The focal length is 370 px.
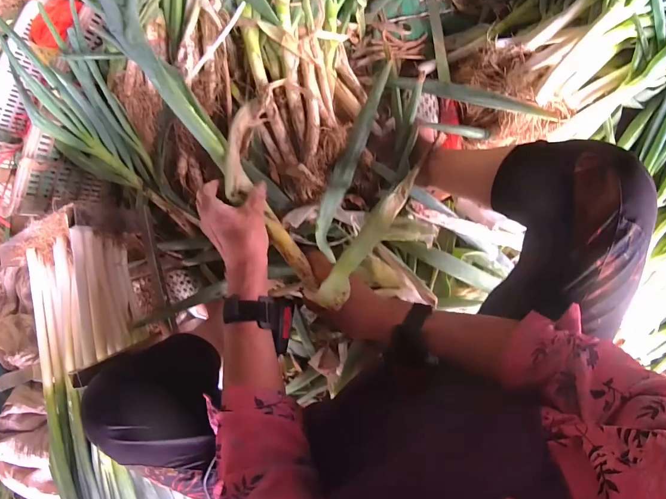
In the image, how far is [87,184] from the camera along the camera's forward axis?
739 mm

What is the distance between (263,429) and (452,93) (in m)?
0.611

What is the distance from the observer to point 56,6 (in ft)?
1.573

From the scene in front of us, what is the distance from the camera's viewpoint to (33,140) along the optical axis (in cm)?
52.2

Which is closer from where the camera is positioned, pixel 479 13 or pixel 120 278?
pixel 120 278

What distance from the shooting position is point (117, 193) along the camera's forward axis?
0.818m

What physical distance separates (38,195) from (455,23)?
103.6cm

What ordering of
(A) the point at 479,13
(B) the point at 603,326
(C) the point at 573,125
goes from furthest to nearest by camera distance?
(A) the point at 479,13 > (C) the point at 573,125 > (B) the point at 603,326

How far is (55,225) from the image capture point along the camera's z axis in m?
0.525

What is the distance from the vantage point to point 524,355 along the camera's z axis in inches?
12.64

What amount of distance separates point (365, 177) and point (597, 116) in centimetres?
50.6

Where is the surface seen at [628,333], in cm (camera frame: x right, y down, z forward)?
(64.4, 18.2, 58.5)

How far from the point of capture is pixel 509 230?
2.117 feet

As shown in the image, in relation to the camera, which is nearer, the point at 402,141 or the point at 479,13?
the point at 402,141

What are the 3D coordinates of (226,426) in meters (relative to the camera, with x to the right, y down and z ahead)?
(-0.102, 0.175, 0.319)

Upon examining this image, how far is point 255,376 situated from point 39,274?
60.5 centimetres

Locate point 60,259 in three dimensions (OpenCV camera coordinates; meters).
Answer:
(-0.523, 0.020, 0.564)

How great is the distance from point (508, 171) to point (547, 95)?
0.277 metres

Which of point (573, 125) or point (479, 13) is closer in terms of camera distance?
point (573, 125)

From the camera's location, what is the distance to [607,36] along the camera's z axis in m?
0.510

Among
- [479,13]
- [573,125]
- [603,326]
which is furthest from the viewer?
[479,13]

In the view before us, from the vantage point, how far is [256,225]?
407mm

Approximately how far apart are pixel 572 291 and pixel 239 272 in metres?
0.361
